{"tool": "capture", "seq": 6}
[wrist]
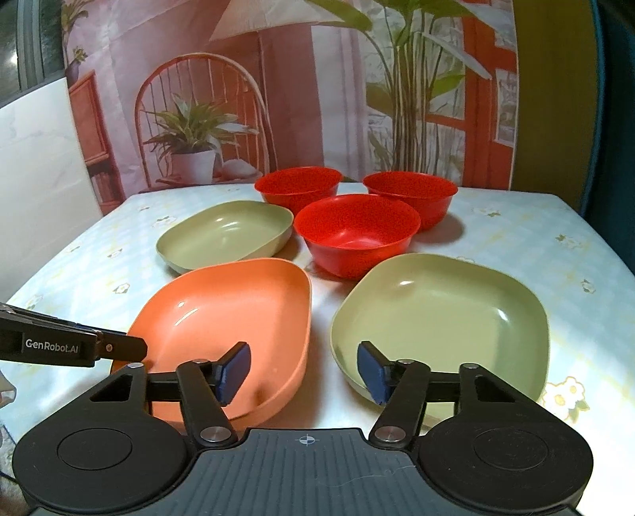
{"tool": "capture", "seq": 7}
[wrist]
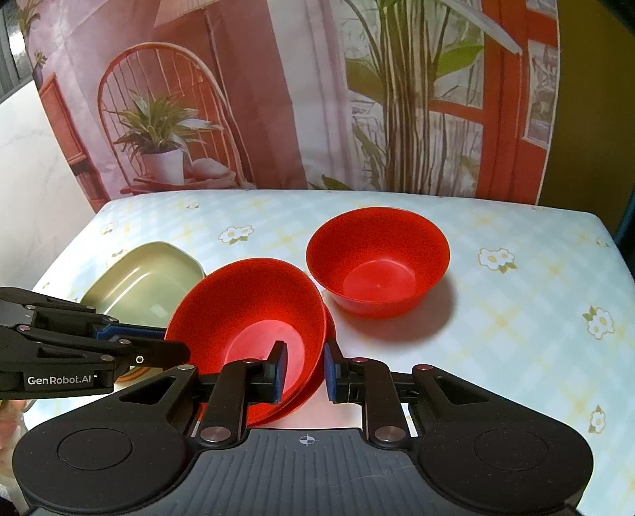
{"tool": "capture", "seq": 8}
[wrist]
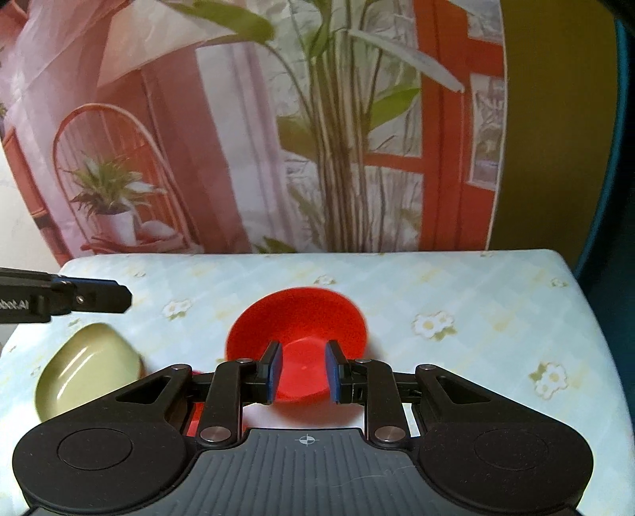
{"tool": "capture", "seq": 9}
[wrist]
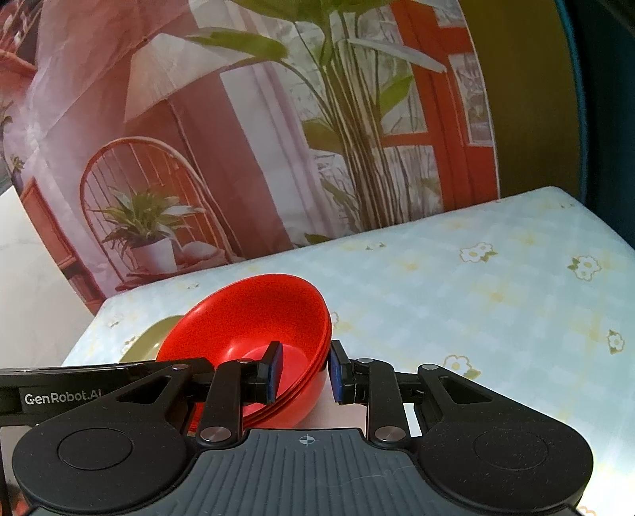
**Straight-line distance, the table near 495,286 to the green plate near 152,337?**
Around 373 millimetres.

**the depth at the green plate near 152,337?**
Around 303 millimetres.

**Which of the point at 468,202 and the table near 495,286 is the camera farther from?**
The point at 468,202.

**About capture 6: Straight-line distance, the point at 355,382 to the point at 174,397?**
Around 105 millimetres.

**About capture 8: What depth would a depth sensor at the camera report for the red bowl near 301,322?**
Around 283 millimetres.

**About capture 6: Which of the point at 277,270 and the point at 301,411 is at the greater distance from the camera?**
The point at 277,270.

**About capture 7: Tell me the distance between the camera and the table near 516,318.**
Around 212 millimetres.

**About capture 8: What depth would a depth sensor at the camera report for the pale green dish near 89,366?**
Around 279 millimetres.

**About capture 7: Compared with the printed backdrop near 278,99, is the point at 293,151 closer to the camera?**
No.

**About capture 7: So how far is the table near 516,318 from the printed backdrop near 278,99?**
Around 427 millimetres.

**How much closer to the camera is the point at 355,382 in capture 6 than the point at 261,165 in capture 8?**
245 millimetres.

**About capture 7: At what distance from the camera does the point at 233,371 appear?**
Around 87 millimetres.

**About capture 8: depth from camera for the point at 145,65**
Around 312 millimetres.

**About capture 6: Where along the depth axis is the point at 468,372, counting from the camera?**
Around 79 millimetres.

